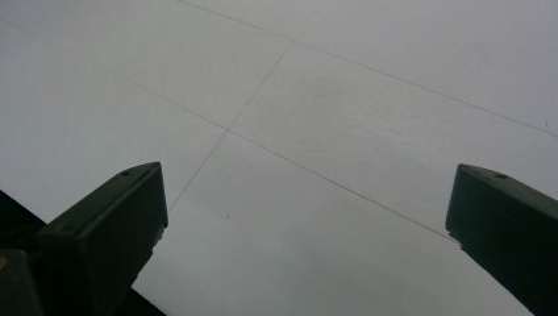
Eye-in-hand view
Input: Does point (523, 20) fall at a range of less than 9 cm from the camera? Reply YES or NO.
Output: NO
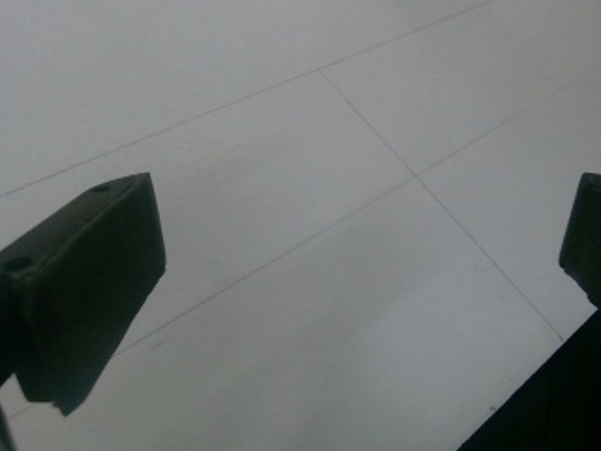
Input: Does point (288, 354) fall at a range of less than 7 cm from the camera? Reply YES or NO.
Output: NO
